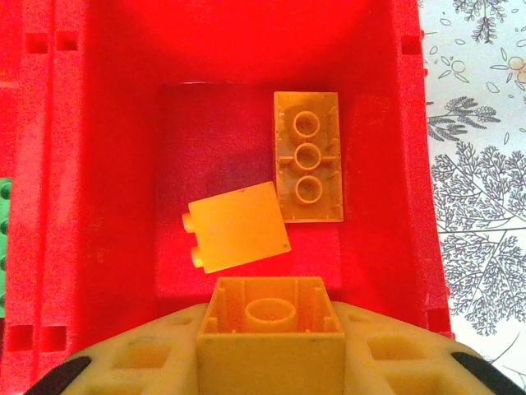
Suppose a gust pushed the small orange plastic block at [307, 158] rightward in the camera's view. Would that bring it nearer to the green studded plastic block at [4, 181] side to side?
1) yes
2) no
2) no

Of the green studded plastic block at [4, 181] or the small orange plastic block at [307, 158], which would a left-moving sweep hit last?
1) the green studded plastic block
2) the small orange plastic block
1) the green studded plastic block

